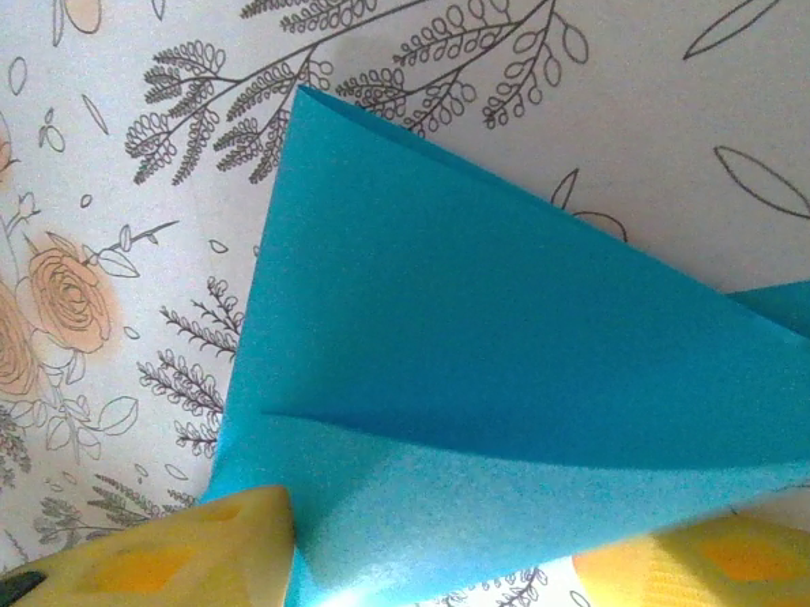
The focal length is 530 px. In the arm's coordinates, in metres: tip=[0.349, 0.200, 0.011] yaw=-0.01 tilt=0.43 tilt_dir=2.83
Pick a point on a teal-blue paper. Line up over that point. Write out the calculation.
Teal-blue paper: pixel (482, 389)
Going straight down, the gripper lands at: (446, 509)
Error right in the image ≈ 0.008 m
Error up in the image ≈ 0.026 m
Image right, in the arm's axes = (cos(yaw), sin(yaw)) = (cos(-0.01), sin(-0.01)) = (1.000, -0.010)
Image up, in the arm's axes = (-sin(yaw), cos(yaw)) = (0.010, 1.000)
Move = error right × image right + error up × image up = 0.008 × (1.000, -0.010) + 0.026 × (0.010, 1.000) = (0.008, 0.026) m
Target = tip + move = (0.349, 0.200) + (0.008, 0.026) = (0.357, 0.226) m
Distance to move = √(0.008² + 0.026²) = 0.027 m
Already lined up (within 0.02 m)? 0.027 ≥ 0.02, so no
